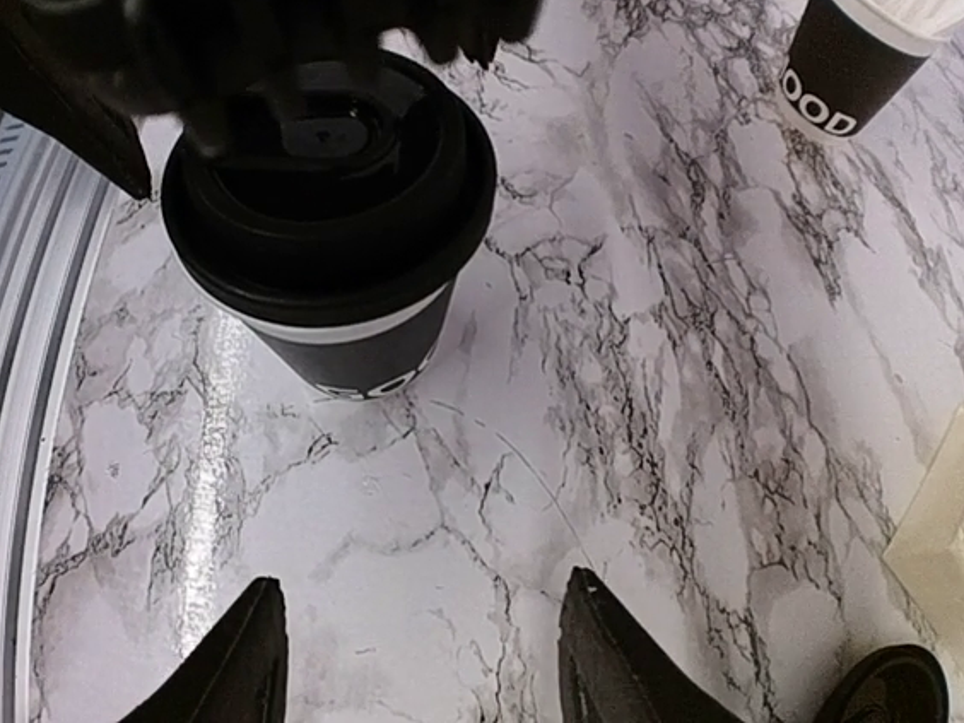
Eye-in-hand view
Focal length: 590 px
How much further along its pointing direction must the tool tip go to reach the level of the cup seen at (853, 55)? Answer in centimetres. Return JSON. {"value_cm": 20.9}
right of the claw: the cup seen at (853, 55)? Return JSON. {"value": true}
